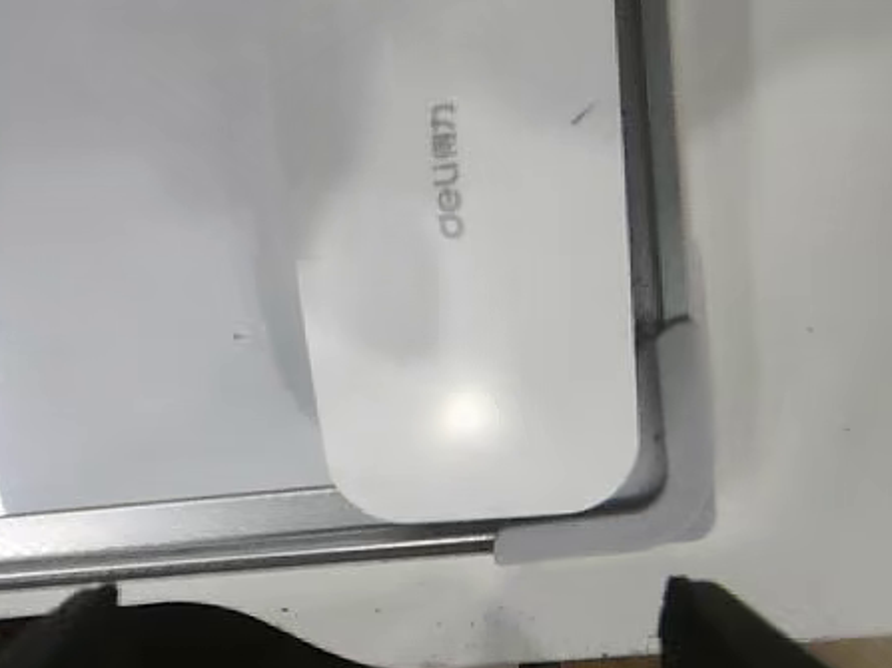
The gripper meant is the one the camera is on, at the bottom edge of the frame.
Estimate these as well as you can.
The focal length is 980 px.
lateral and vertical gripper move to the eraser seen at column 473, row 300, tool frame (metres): 0.017 to the right, then 0.023 up
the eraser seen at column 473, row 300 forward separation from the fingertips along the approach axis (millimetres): 73
